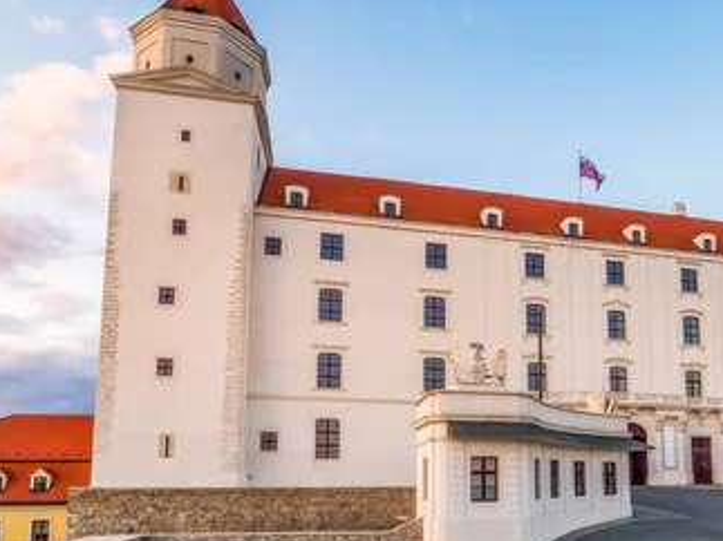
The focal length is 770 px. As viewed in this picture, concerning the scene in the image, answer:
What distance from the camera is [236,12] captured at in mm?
39079

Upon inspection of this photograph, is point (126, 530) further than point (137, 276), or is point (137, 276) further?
point (137, 276)

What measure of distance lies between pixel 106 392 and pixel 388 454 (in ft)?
39.0

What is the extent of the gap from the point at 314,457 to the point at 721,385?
22005 millimetres

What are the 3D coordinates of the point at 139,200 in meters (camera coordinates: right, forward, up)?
(-9.07, 34.13, 2.91)

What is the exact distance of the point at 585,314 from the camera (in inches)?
1515

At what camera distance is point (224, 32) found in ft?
120

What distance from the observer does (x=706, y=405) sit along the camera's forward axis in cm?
3807

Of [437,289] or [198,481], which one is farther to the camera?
[437,289]

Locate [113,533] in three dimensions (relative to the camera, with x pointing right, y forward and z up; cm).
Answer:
(-732, 2426, -791)

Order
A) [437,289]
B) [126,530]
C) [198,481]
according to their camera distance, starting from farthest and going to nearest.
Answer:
[437,289] → [198,481] → [126,530]

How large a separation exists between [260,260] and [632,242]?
64.9 feet

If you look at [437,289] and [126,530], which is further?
[437,289]

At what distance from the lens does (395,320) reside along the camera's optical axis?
119ft

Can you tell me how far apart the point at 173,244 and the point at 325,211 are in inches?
281

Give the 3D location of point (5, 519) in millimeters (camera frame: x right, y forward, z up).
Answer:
(-16343, 38614, -11708)

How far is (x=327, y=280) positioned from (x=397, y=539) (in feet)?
55.0

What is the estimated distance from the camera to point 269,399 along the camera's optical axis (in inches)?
1349

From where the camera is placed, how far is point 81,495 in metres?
24.9

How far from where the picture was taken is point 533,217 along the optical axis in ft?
136

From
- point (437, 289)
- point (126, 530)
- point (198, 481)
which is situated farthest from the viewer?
point (437, 289)

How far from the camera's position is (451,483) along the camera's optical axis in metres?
19.2

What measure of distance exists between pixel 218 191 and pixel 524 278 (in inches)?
601
